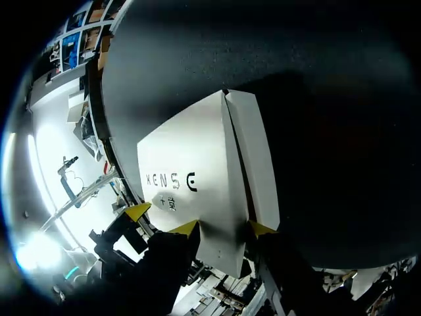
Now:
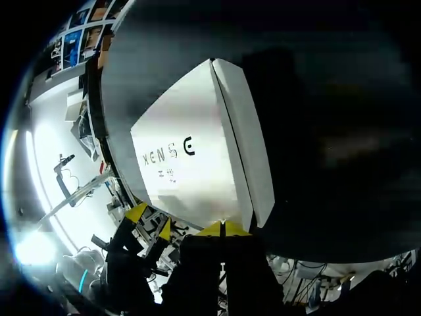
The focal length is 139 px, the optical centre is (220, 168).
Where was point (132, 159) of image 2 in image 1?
[136, 165]
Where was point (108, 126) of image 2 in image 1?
[111, 128]
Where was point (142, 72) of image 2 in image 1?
[145, 78]
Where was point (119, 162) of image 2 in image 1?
[123, 164]
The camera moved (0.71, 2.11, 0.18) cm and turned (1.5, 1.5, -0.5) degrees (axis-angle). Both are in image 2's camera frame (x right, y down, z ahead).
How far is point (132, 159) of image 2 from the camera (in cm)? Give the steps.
In image 1: (136, 165)
Lens distortion: too large to triangulate
Depth ~ 37.2 cm
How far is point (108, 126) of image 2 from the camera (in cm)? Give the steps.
In image 1: (111, 128)
Lens distortion: too large to triangulate
Depth ~ 47.8 cm
